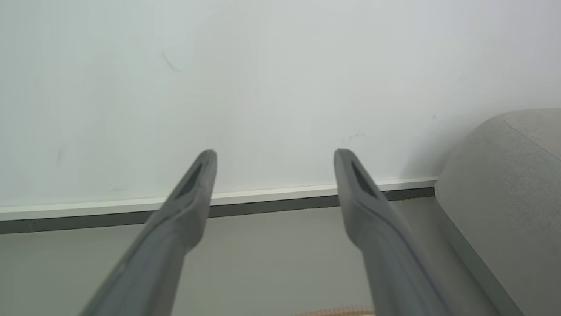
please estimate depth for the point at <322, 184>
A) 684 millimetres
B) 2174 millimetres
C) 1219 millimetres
A
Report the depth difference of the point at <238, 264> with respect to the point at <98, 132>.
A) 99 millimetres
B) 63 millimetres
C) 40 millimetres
A
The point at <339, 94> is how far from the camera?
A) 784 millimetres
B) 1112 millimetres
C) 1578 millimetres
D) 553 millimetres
D
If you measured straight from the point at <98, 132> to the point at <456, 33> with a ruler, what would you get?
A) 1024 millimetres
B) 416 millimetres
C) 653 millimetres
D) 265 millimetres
C
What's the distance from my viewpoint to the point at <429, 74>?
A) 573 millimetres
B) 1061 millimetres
A
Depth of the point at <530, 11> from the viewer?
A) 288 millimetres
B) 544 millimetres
B
